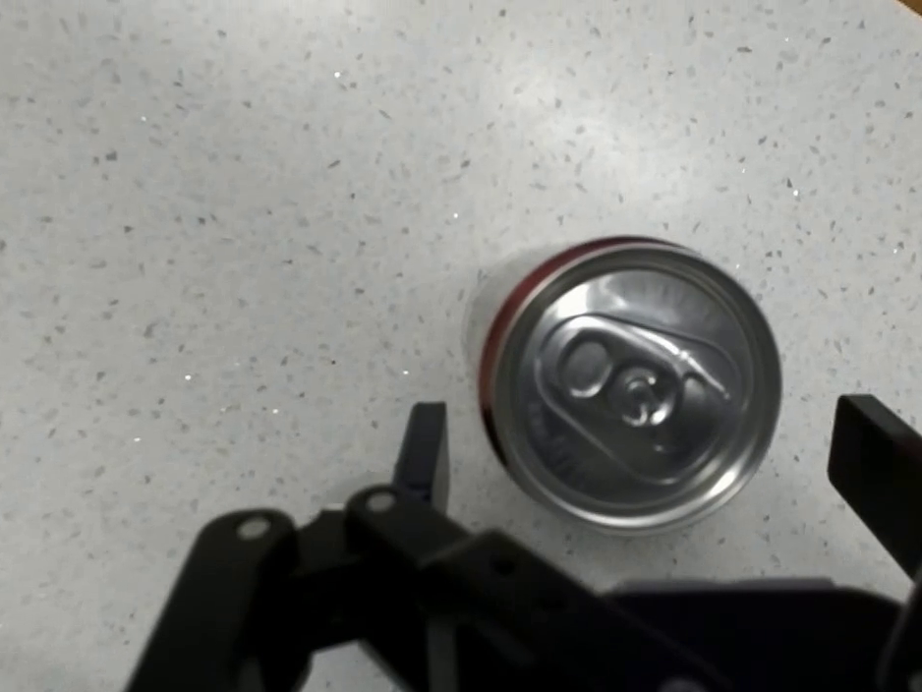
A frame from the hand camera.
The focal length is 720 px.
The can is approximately 5.6 cm in width.
